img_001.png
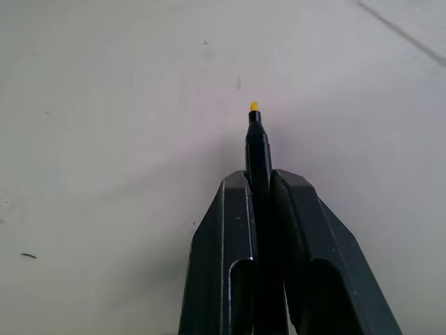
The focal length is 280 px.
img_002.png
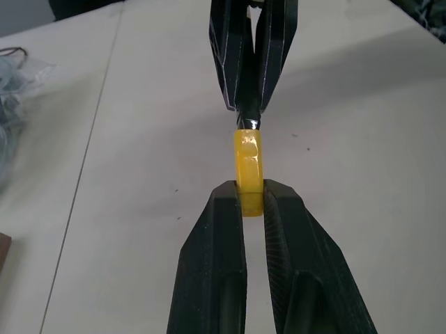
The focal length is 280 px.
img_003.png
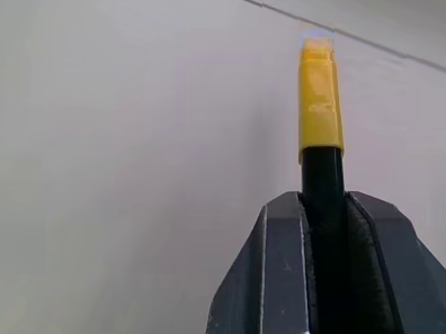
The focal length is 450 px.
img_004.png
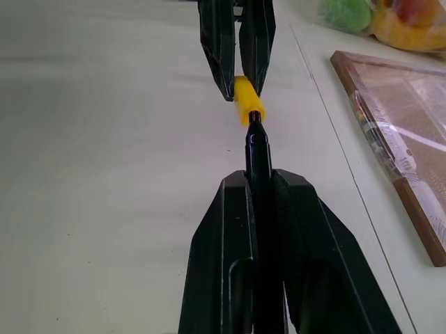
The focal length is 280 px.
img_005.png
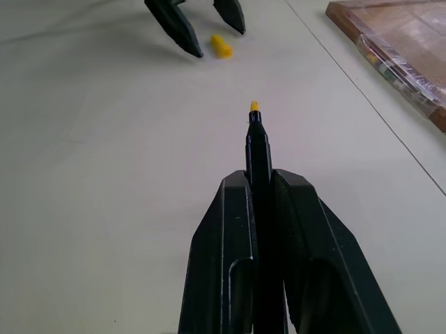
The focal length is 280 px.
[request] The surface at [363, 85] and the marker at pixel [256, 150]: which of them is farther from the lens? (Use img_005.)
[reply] The surface at [363, 85], by depth.
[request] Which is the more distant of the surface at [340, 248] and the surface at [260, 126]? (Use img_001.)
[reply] The surface at [260, 126] is the farther one.
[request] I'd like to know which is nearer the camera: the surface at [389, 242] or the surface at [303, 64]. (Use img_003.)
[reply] That's the surface at [389, 242].
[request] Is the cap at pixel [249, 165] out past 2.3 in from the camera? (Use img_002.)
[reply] yes
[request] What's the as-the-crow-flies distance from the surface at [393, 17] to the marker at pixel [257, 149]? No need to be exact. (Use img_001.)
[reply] ~6 in
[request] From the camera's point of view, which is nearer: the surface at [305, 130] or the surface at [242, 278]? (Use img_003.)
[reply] Pretty sure it's the surface at [242, 278].
